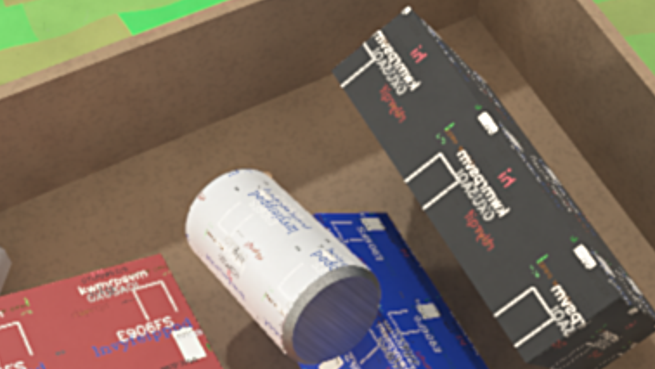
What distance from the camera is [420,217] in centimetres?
74.3

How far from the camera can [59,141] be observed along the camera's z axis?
70.0 cm

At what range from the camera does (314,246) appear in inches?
22.55

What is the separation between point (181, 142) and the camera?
30.16 inches

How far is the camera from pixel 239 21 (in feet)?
2.28

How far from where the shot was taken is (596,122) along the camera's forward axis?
0.74 metres

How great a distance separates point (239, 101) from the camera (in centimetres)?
77.0

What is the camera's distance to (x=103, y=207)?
73.6 cm
